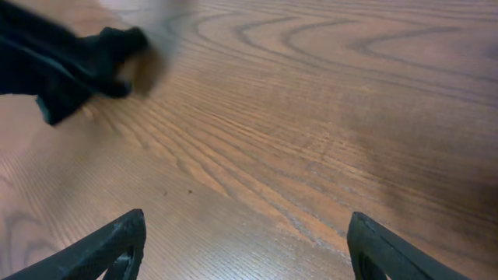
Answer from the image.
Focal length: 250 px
**To aim at the black garment at (x=63, y=57), where should the TCP go, across and up or down?
Options: left: 28.6 centimetres, then up: 2.5 centimetres | right: 28.6 centimetres, then up: 2.5 centimetres | left: 28.6 centimetres, then down: 2.5 centimetres | right: 28.6 centimetres, then down: 2.5 centimetres**
left: 28.6 centimetres, then up: 2.5 centimetres

**what is distance of the black garment at (x=63, y=57) to the camera
Options: 18.5 centimetres | 26.8 centimetres | 55.9 centimetres | 38.7 centimetres**
38.7 centimetres

